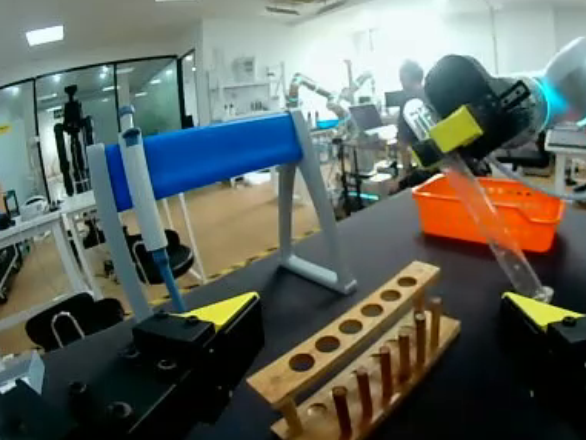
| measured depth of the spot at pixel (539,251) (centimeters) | 45 |
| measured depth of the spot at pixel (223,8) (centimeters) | 390 |
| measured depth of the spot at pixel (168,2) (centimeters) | 330 |
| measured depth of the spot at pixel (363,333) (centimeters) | 27 |
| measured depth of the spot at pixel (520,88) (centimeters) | 22 |
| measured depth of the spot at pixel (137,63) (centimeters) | 490 |
